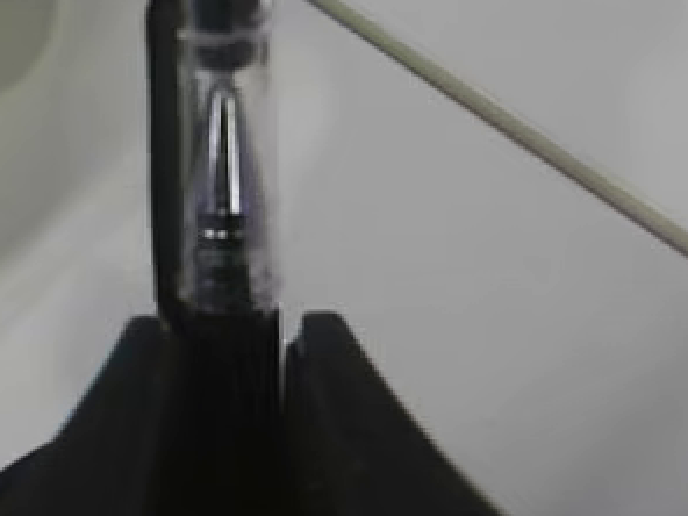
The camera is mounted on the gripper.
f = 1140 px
**Which is the far one, point column 122, row 512 or point column 326, row 191?**
point column 326, row 191

**Can you tell how far point column 426, row 215 is from the camera (centimetres)? Number only.**
26.1

**Looking at this photo, what's the depth of point column 598, row 452 (centimetres)? Number only.**
24.1

**10 cm — is point column 301, row 166 closer than that to the camera? Yes or no?**
no

**Camera-to-point column 393, row 345 range (centimetres)? Number only.**
24.9

**distance from camera to point column 526, row 215 (centimetres)? Number only.**
26.0

